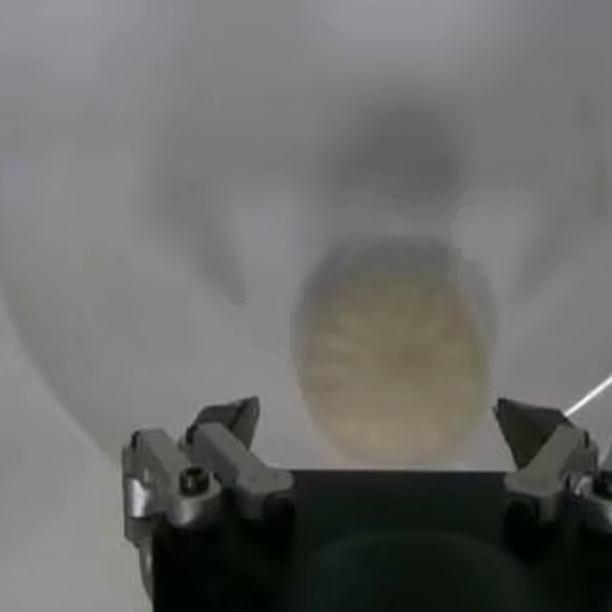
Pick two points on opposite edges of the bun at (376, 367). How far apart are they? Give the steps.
Real size ~ 8.6 cm
Edges: (298, 367), (487, 367)
Size in pixels = 487 - 298 = 189 px
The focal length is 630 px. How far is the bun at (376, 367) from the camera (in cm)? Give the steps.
Depth = focal length * real size / size in pixels = 630 * 8.6 / 189 = 28.7 cm
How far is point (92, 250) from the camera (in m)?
0.269
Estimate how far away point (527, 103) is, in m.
0.279
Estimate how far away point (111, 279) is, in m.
0.271
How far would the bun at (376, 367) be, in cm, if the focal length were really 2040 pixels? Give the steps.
Depth = focal length * real size / size in pixels = 2040 * 8.6 / 189 = 92.8 cm
